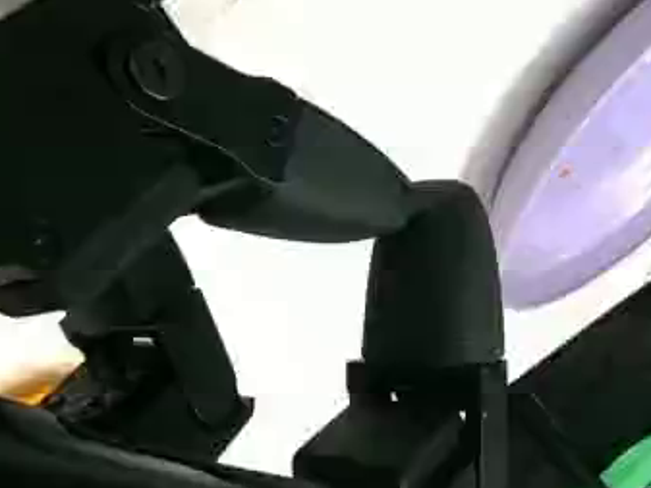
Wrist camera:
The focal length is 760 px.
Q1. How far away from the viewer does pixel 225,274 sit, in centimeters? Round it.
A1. Approximately 26 cm.

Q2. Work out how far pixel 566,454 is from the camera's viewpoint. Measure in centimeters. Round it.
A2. I'd estimate 85 cm.

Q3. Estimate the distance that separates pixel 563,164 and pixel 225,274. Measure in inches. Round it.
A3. My estimate is 6 in.

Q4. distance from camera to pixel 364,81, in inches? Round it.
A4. Looks like 9 in.

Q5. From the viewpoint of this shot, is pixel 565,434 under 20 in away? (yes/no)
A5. No

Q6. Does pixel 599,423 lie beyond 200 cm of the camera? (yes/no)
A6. No

